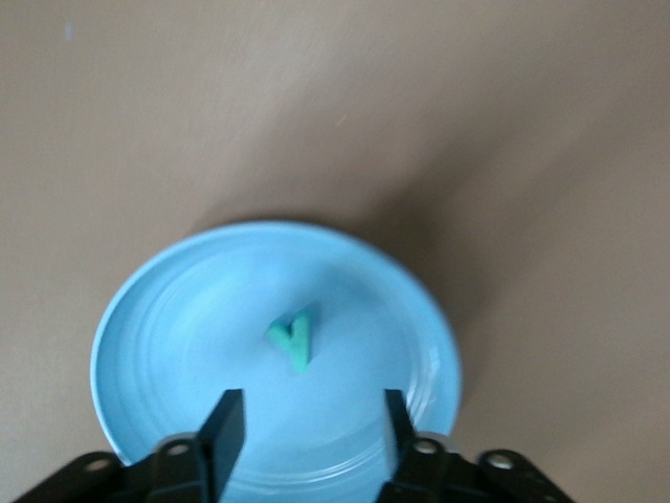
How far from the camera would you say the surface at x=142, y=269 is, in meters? 0.198
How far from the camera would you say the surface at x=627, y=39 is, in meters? 0.194
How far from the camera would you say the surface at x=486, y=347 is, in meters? 0.243
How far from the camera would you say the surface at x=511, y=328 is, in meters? 0.239
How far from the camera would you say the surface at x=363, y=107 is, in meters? 0.200
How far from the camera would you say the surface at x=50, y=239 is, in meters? 0.217
